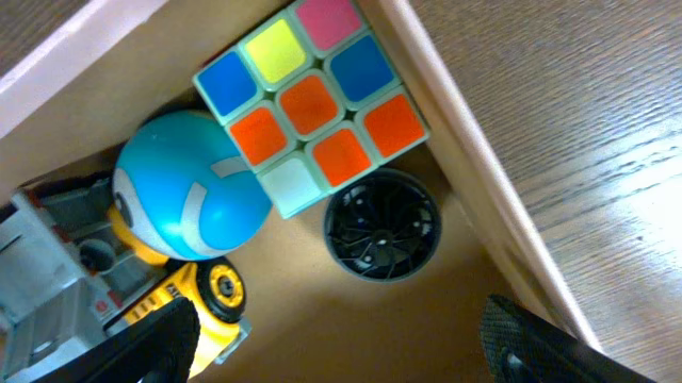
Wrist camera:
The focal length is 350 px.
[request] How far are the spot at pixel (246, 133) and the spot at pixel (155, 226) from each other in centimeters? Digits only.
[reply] 4.9
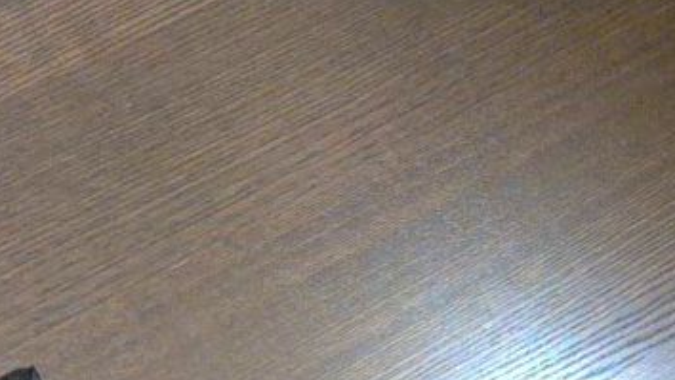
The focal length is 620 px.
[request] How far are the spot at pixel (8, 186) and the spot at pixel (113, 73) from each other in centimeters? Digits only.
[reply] 7.0
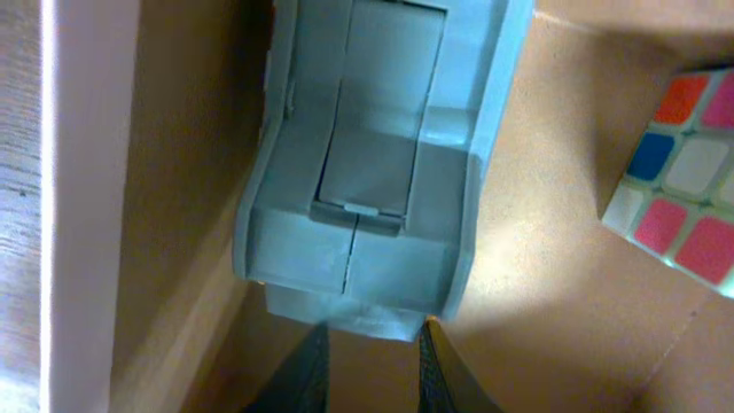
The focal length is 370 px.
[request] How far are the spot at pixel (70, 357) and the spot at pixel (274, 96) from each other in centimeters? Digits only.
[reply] 6.2
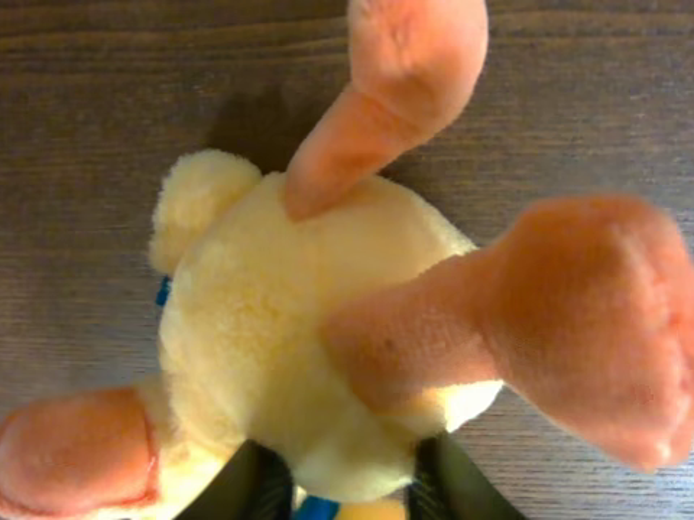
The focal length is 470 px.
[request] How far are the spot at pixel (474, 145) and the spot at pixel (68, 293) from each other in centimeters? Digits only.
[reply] 12.7
